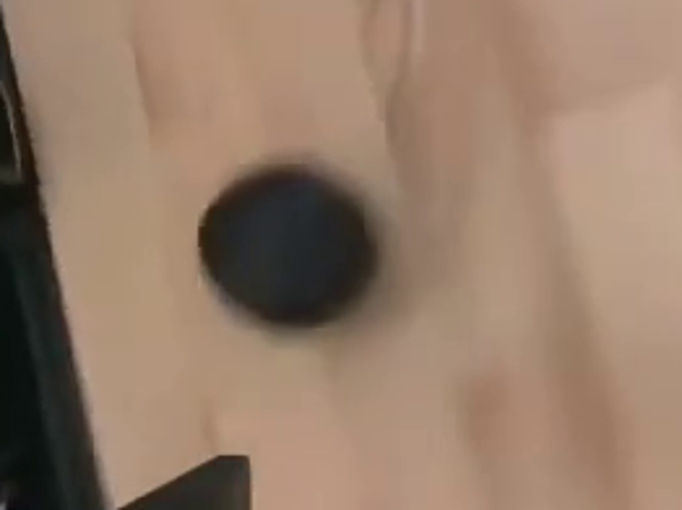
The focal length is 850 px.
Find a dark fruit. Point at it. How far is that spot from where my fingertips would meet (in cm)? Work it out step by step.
Where the fingertips would meet: at (502, 490), depth ≈ 10.9 cm
Dark fruit: at (290, 243), depth ≈ 25.3 cm
Forward = object depth − fingertip depth = 25.3 − 10.9 = 14.4 cm
Right of the fingertips ≈ -4.9 cm
Down from the fingertips ≈ -4.9 cm
Straight-line distance = √(forward² + right² + down²) = √(14.4² + (-4.9)² + (-4.9)²) = 16.0 cm
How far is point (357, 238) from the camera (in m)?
0.26
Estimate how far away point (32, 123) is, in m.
0.34
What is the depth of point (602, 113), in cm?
27.0
